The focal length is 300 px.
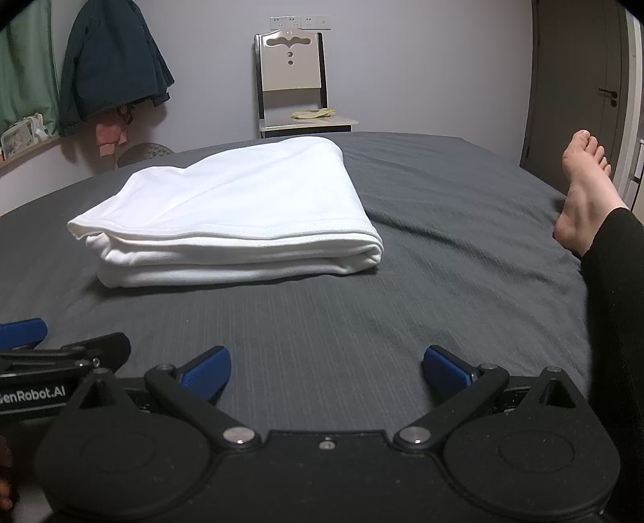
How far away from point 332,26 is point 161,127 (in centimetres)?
110.9

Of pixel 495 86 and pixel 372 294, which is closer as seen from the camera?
pixel 372 294

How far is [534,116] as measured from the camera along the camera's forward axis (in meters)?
1.670

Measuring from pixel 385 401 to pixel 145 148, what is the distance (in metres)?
1.748

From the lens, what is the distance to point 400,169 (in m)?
0.359

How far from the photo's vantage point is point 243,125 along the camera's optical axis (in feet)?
4.823

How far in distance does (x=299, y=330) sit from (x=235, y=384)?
0.043 metres

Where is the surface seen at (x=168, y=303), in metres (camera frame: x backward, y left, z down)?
(-0.171, 0.100, 0.015)

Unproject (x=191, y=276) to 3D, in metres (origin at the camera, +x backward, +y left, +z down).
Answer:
(-0.178, 0.087, -0.002)

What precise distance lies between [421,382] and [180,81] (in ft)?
5.826

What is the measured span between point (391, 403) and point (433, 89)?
2012mm

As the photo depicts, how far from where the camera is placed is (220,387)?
0.408ft

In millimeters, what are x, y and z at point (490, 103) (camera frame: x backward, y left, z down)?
(-1639, -1149, -1258)

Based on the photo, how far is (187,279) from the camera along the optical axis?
178mm

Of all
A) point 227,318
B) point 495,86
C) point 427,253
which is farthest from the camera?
point 495,86

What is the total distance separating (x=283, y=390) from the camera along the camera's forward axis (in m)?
0.125

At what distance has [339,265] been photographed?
19.4 cm

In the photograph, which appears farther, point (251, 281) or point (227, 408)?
point (251, 281)

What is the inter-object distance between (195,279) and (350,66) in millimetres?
1736

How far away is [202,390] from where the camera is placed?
0.098 metres

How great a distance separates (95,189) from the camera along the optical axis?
38.2 centimetres

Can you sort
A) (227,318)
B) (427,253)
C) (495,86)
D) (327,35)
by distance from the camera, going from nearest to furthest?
(227,318) < (427,253) < (327,35) < (495,86)

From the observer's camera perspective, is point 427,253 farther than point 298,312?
Yes
